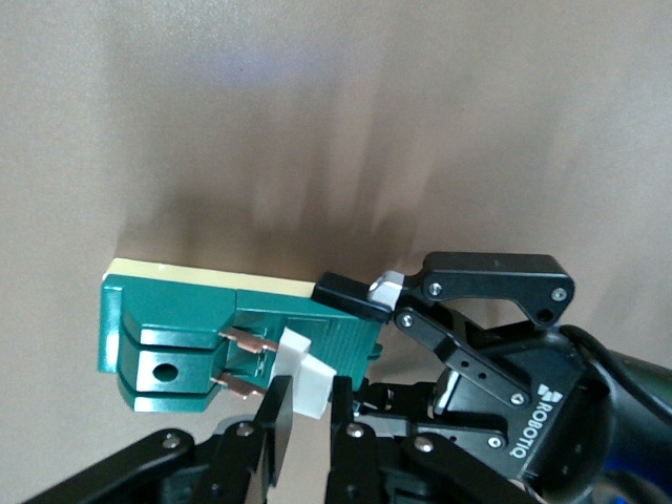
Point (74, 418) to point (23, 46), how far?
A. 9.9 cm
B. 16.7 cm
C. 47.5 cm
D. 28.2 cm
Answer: B. 16.7 cm
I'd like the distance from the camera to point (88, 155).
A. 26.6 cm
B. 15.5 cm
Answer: B. 15.5 cm
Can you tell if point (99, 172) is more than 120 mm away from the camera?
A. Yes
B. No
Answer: A. Yes
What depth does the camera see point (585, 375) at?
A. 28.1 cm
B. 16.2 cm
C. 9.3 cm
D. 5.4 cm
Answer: B. 16.2 cm
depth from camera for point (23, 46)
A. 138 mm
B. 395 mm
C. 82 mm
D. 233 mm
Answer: A. 138 mm
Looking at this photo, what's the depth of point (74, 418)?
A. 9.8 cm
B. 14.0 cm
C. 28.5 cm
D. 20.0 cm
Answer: D. 20.0 cm
